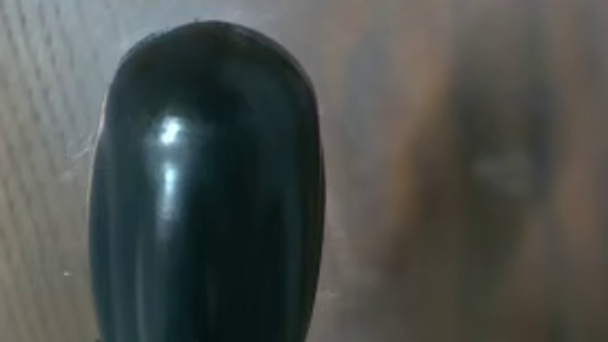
The range from the camera to point (x=16, y=229) is 144 mm.
The Euclidean distance from point (x=296, y=38) to point (x=549, y=63) measures 48 mm.
The real-world distance between point (x=356, y=223) and point (x=16, y=229) is approximately 70 mm.
From where the picture was taken, point (x=152, y=116) is about 66 mm away.
Going straight from point (x=320, y=329) to point (x=553, y=305) covers 46 mm.
The distance from the camera to point (x=296, y=38) is 142 mm.
